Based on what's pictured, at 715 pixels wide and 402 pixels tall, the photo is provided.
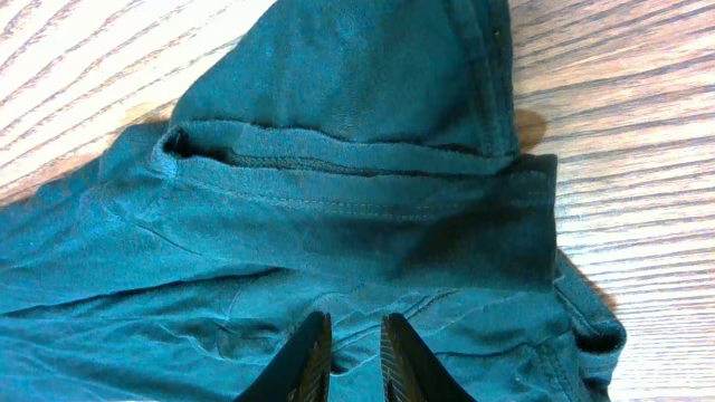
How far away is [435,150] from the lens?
5.04 inches

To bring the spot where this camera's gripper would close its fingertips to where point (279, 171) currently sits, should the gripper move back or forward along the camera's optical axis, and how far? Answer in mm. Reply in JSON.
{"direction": "forward", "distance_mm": 45}

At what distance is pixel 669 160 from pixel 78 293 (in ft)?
0.972

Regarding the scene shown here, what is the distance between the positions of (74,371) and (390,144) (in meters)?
0.308

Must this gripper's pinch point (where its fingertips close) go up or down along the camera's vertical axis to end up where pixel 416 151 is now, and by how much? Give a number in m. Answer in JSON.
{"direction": "up", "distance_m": 0.052}

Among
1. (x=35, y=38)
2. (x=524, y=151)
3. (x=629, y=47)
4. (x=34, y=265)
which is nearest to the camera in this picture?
(x=629, y=47)

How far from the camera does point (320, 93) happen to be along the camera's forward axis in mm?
128

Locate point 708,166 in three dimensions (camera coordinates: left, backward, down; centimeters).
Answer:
(-12.0, -12.2, -1.1)

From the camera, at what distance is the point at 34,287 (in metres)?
0.221

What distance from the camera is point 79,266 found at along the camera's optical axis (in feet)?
0.666

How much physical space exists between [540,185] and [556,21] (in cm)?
5.3

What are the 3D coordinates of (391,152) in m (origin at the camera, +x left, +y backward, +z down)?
(-0.013, -0.130, -0.017)

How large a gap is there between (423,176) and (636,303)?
0.365ft

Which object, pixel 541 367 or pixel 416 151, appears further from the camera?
pixel 541 367

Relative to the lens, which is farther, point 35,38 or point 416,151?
point 35,38

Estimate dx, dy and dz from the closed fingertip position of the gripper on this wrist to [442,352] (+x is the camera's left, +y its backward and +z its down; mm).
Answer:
(-45, -89, 43)

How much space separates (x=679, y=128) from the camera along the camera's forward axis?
0.118 m

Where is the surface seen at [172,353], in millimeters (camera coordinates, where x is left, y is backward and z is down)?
(118, -233, 100)

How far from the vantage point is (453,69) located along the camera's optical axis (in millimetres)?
116

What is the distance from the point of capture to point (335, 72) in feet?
0.402

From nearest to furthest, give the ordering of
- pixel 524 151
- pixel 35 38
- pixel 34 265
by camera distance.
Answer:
1. pixel 524 151
2. pixel 35 38
3. pixel 34 265

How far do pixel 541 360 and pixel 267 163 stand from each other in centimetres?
15.3

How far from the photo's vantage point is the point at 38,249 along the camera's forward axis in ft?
0.678

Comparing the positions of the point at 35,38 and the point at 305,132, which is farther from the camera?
the point at 35,38

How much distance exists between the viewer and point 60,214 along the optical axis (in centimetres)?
19.1

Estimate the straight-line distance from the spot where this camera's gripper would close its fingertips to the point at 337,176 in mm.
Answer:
59
